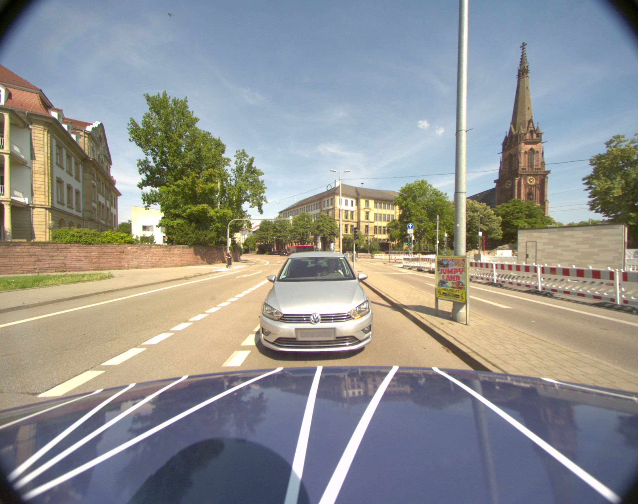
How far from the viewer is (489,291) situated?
9.57 m

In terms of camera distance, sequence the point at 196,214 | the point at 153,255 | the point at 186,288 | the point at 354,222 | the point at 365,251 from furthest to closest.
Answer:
1. the point at 354,222
2. the point at 365,251
3. the point at 196,214
4. the point at 153,255
5. the point at 186,288

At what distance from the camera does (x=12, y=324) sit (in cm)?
572

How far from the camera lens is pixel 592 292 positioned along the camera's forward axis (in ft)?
29.4

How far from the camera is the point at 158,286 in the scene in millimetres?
12048

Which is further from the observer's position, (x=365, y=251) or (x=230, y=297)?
(x=365, y=251)

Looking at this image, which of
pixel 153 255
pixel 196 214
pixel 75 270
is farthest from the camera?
pixel 196 214

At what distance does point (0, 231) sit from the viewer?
22.2 metres

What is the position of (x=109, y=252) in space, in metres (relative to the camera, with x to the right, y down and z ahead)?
(-17.31, -0.14, 18.39)

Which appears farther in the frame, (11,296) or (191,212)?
(191,212)

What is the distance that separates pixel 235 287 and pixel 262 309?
8589 millimetres

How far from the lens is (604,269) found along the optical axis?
35.2ft

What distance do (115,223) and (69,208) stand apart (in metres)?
29.6

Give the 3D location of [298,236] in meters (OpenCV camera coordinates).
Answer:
(-7.65, -6.32, 78.38)

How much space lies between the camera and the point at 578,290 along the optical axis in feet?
31.0

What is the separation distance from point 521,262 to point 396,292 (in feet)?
34.5

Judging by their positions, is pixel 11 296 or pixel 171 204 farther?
pixel 171 204

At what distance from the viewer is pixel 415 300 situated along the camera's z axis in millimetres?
6902

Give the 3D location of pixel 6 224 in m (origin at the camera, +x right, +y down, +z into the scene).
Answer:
(-28.32, -2.70, 20.20)

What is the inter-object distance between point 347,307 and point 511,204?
310 ft

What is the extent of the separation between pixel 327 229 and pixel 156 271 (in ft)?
147

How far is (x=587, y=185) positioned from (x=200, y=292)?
60.8 metres

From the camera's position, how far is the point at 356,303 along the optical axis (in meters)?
3.52
